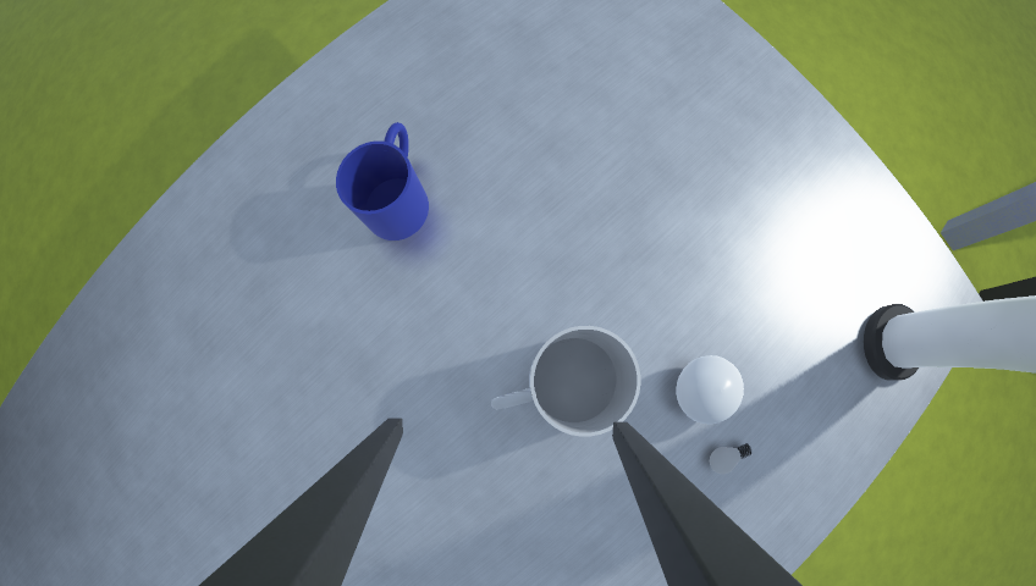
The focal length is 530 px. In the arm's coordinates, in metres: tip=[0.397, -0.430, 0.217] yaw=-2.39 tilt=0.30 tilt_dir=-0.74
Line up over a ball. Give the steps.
Ball: at (710, 390)
Spot straight below the gripper: (517, 396)
Gap right in the image: about 0.175 m
Gap up in the image: about 0.002 m
Image right, in the arm's axes = (cos(yaw), sin(yaw)) = (cos(-2.39), sin(-2.39)) = (-0.731, -0.683)
Image up, in the arm's axes = (-sin(yaw), cos(yaw)) = (0.683, -0.731)
Move = gap right * image right + gap up * image up = 0.175 * (-0.731, -0.683) + 0.002 * (0.683, -0.731) = (-0.127, -0.121) m
Goal = tip + move = (0.397, -0.430) + (-0.127, -0.121) = (0.270, -0.551) m
Distance to move = sqrt((-0.127)^2 + (-0.121)^2) = 0.175 m
Lined up already (within 0.02 m)? 0.175 >= 0.02, so no
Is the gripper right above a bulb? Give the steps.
Bulb: at (728, 458)
Spot straight below the gripper: (517, 396)
Gap right in the image: about 0.209 m
Gap up in the image: about -0.068 m
Image right, in the arm's axes = (cos(yaw), sin(yaw)) = (cos(-2.39), sin(-2.39)) = (-0.731, -0.683)
Image up, in the arm's axes = (-sin(yaw), cos(yaw)) = (0.683, -0.731)
Move = gap right * image right + gap up * image up = 0.209 * (-0.731, -0.683) + (-0.068) * (0.683, -0.731) = (-0.199, -0.093) m
Goal = tip + move = (0.397, -0.430) + (-0.199, -0.093) = (0.198, -0.523) m
Distance to move = sqrt((-0.199)^2 + (-0.093)^2) = 0.220 m
Lined up (within 0.02 m)? 0.220 >= 0.02, so no
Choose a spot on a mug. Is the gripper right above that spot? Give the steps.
Mug: at (580, 381)
Spot straight below the gripper: (517, 396)
Gap right in the image: about 0.063 m
Gap up in the image: about 0.011 m
Image right, in the arm's axes = (cos(yaw), sin(yaw)) = (cos(-2.39), sin(-2.39)) = (-0.731, -0.683)
Image up, in the arm's axes = (-sin(yaw), cos(yaw)) = (0.683, -0.731)
Move = gap right * image right + gap up * image up = 0.063 * (-0.731, -0.683) + 0.011 * (0.683, -0.731) = (-0.039, -0.051) m
Goal = tip + move = (0.397, -0.430) + (-0.039, -0.051) = (0.358, -0.481) m
Distance to move = sqrt((-0.039)^2 + (-0.051)^2) = 0.064 m
Lined up (within 0.02 m)? 0.064 >= 0.02, so no
